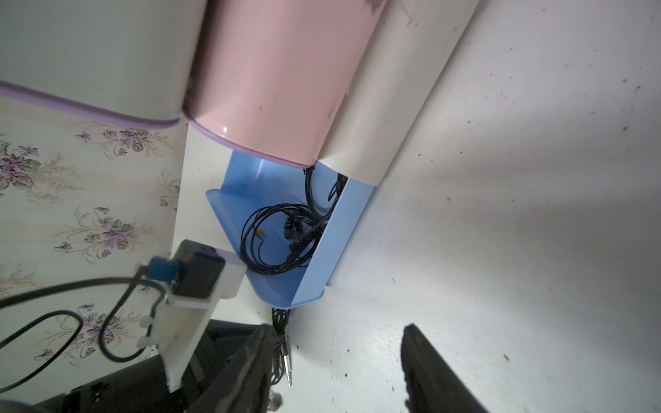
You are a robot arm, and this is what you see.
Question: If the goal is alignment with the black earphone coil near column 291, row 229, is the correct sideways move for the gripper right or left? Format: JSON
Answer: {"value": "left"}

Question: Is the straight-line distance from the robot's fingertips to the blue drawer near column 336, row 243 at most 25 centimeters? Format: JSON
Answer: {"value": true}

